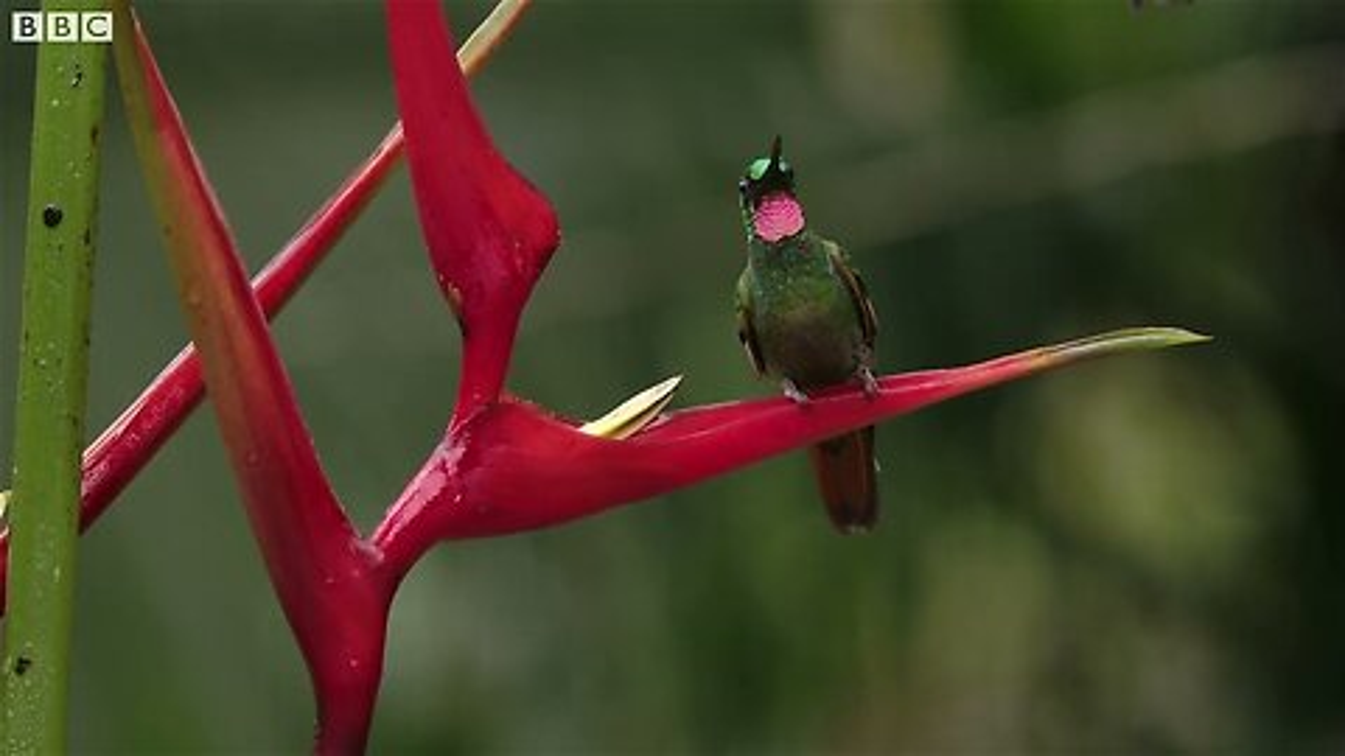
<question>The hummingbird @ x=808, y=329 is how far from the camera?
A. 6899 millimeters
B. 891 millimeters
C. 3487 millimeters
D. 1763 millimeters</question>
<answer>B. 891 millimeters</answer>
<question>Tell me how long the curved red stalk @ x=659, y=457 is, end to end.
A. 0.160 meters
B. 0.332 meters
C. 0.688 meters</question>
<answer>A. 0.160 meters</answer>
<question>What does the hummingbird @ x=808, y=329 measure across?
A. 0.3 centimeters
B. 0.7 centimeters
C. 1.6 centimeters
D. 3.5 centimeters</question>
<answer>D. 3.5 centimeters</answer>
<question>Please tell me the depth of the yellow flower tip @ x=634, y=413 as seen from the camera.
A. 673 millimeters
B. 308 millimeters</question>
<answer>A. 673 millimeters</answer>
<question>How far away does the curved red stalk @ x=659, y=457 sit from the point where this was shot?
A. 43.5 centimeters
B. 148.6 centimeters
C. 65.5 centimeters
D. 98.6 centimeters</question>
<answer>C. 65.5 centimeters</answer>
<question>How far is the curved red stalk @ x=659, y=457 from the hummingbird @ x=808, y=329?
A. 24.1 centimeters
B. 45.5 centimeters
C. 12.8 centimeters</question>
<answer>A. 24.1 centimeters</answer>
